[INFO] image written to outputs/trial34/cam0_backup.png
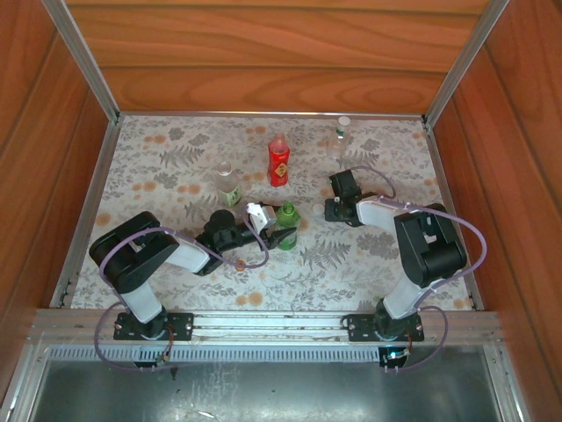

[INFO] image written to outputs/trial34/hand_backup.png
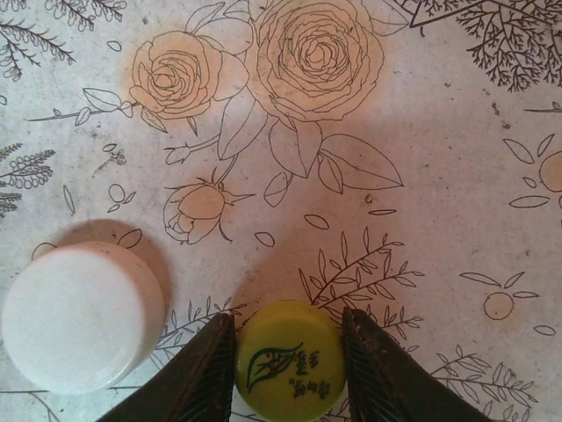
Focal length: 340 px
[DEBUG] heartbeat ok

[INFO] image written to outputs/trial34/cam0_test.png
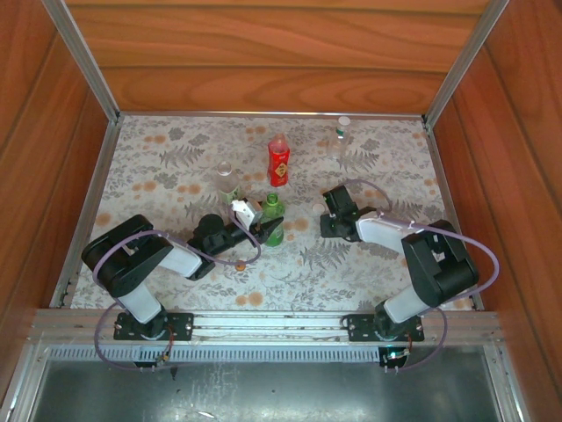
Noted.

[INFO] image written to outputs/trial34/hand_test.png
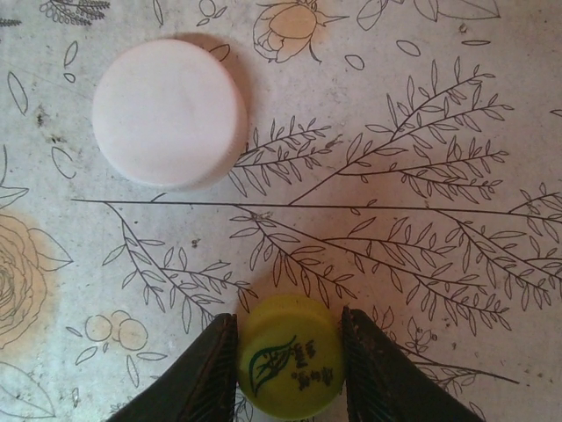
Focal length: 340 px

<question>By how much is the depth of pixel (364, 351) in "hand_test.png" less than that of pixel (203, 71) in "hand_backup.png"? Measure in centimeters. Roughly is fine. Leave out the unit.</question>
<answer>3</answer>
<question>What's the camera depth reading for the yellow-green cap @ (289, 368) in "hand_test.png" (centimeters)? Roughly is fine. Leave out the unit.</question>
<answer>9</answer>
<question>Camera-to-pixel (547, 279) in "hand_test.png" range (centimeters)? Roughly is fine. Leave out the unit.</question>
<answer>10</answer>
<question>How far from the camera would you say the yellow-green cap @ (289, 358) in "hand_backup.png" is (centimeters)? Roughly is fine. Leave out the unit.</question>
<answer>8</answer>
